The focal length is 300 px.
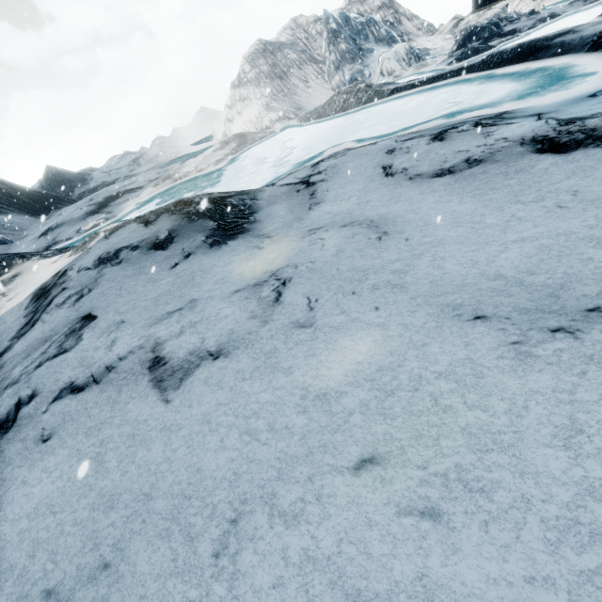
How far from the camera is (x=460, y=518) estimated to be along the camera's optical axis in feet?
4.64

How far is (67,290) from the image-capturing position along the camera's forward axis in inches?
220

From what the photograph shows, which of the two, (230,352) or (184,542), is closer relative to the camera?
(184,542)

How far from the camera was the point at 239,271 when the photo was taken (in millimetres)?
4289

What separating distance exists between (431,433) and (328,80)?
28.3m

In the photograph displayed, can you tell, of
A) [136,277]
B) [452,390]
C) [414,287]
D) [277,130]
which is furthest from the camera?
[277,130]

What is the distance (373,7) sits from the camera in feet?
85.0

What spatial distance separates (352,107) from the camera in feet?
46.9

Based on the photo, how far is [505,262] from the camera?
8.97 feet

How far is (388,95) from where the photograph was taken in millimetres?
13328

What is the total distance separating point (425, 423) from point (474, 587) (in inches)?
28.7

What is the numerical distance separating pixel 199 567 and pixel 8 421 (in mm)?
3086

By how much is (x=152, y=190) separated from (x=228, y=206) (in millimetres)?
12193

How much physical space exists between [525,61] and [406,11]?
24585mm

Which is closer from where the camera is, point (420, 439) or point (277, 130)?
point (420, 439)

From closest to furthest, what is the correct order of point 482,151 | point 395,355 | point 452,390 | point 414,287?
point 452,390, point 395,355, point 414,287, point 482,151

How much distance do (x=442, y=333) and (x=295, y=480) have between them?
4.85ft

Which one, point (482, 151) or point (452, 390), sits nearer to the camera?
point (452, 390)

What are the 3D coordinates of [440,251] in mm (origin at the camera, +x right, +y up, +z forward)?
(1482, 524, 3193)

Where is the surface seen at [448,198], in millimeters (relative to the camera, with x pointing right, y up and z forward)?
(1975, 1382, 4039)

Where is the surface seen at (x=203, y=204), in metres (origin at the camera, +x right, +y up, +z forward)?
(-2.11, 2.09, 6.54)

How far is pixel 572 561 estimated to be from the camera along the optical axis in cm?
119

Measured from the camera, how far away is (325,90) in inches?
906
